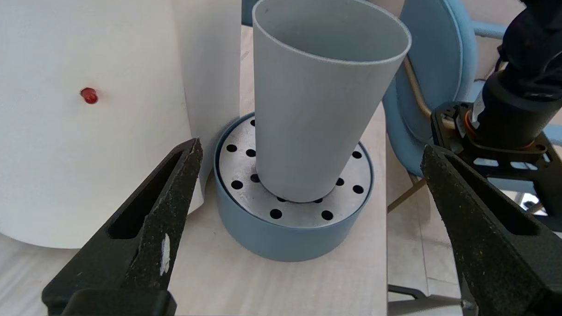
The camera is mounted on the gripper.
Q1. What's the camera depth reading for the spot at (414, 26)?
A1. It's about 0.764 metres away.

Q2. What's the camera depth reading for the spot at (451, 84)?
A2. It's about 0.605 metres away.

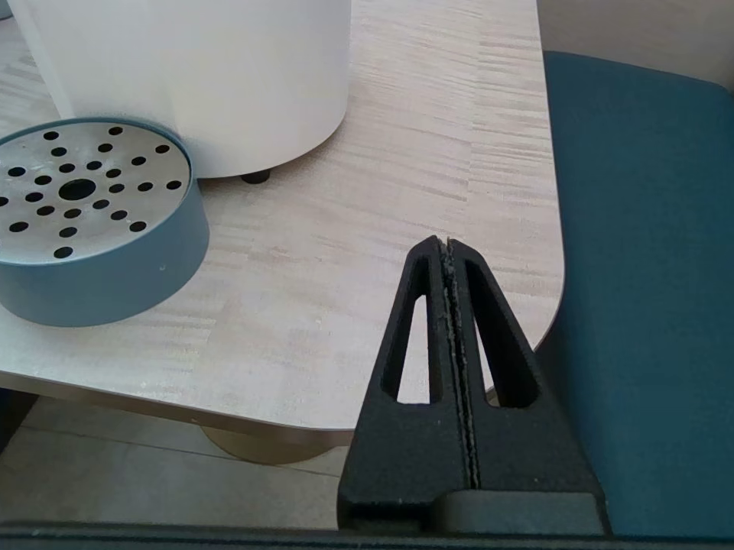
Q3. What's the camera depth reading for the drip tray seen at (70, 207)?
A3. It's about 0.253 metres away.

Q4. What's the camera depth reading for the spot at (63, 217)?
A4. It's about 0.248 metres away.

